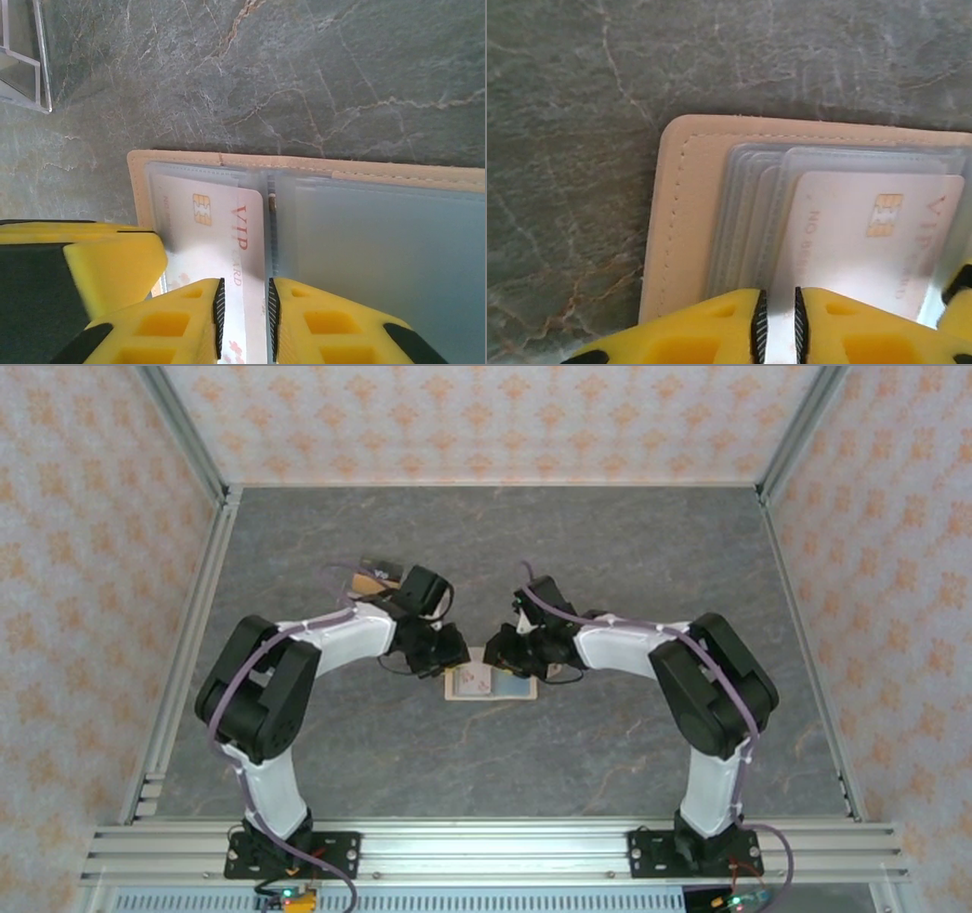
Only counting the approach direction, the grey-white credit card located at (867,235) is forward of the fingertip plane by 2 cm.
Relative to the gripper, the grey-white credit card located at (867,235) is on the right.
